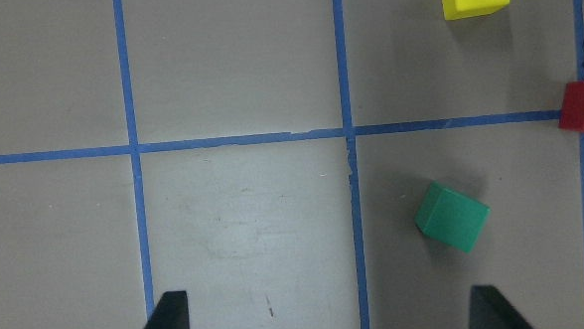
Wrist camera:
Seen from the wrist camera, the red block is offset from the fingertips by 26.4 cm right.
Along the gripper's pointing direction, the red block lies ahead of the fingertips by 28.6 cm.
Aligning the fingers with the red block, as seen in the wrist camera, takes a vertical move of 5.5 cm up.
